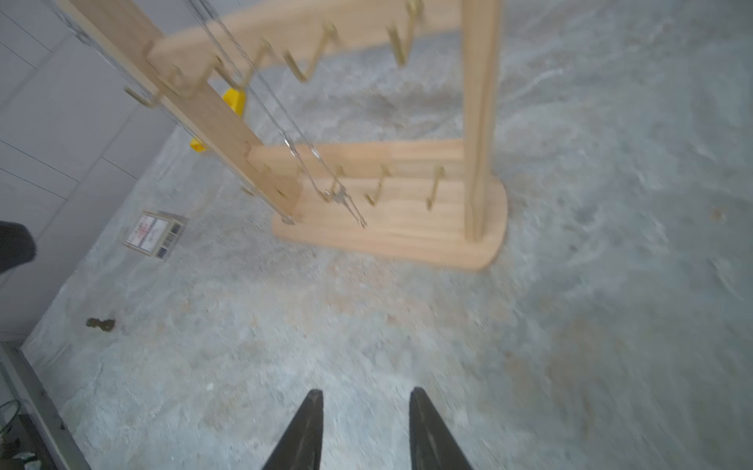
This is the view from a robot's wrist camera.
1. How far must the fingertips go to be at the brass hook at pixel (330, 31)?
It measures 144 millimetres.
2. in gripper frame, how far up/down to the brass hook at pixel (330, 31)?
Move 116 millimetres up.
